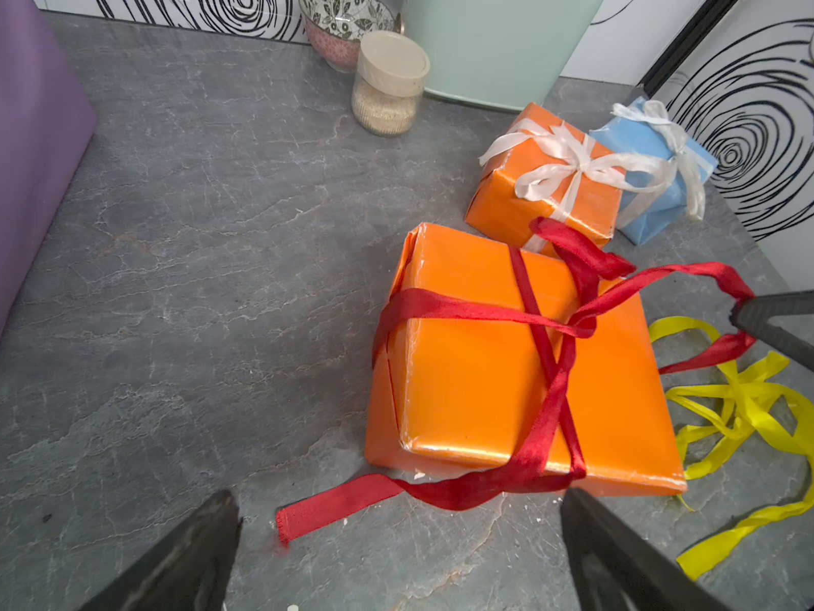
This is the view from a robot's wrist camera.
<question>Is 0.19 m more than the distance from the fingertips to the red ribbon seen at (468, 310)? Format: JSON</question>
<answer>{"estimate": true}</answer>
